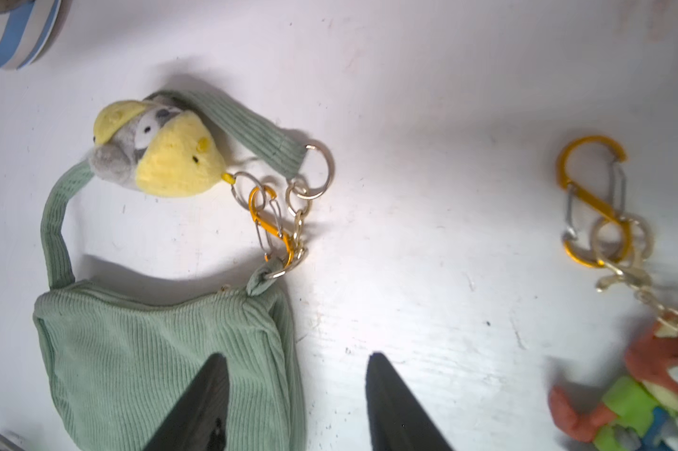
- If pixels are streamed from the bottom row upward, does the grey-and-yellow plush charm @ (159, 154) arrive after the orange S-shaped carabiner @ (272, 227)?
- Yes.
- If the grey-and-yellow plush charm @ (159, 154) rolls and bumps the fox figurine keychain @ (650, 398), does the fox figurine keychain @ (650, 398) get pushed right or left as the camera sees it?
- Right.
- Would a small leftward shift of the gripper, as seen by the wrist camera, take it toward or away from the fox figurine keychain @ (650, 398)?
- Away from.
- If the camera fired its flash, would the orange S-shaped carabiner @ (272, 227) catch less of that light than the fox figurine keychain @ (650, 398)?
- Yes.
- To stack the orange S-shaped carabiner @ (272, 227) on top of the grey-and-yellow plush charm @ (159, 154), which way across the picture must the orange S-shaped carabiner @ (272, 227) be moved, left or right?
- Left.
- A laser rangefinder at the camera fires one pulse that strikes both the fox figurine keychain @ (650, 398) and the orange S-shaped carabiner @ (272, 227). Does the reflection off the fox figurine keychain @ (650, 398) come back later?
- No.
